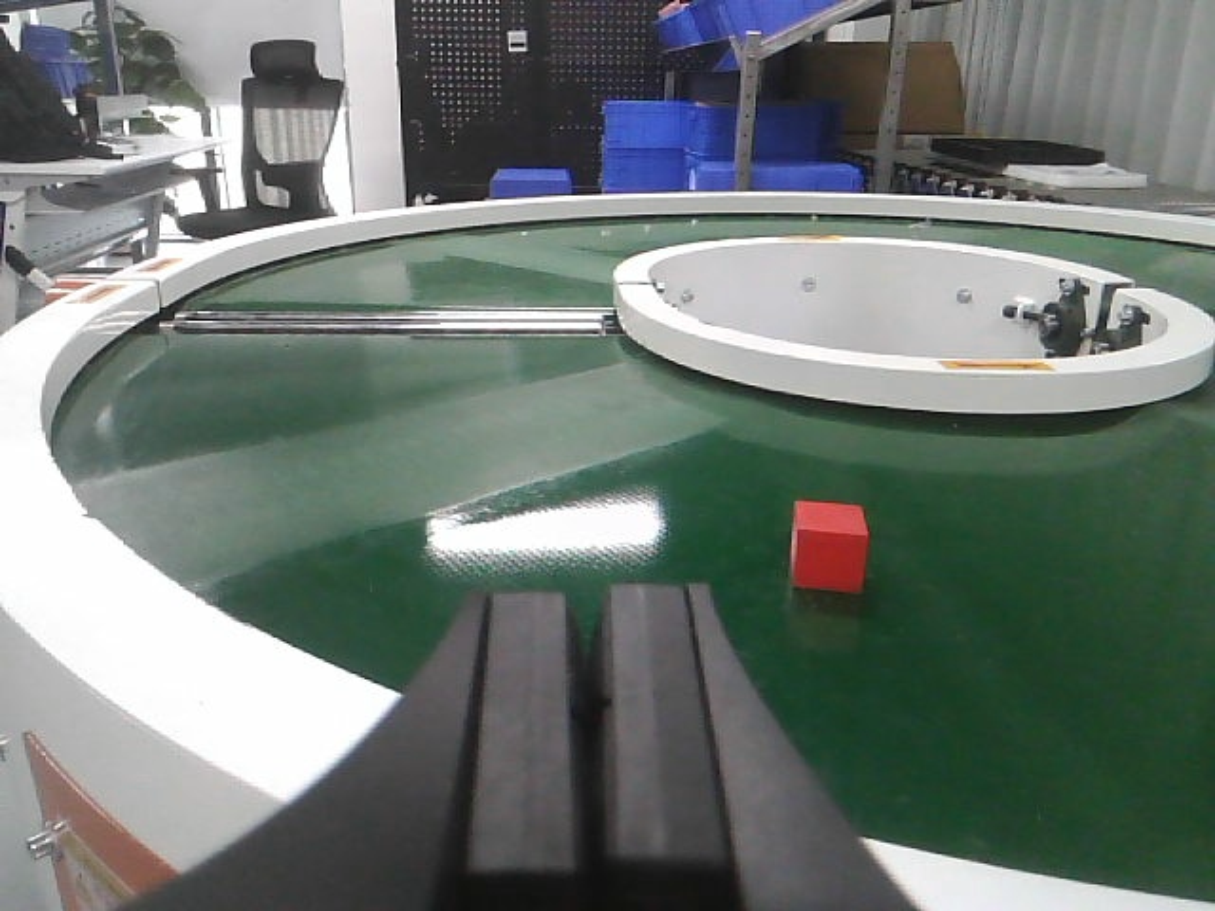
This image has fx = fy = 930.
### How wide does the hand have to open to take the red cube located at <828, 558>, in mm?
For the red cube located at <828, 558>, the width is 37 mm.

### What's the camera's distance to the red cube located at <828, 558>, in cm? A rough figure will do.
From the lens, the red cube located at <828, 558> is about 48 cm away.

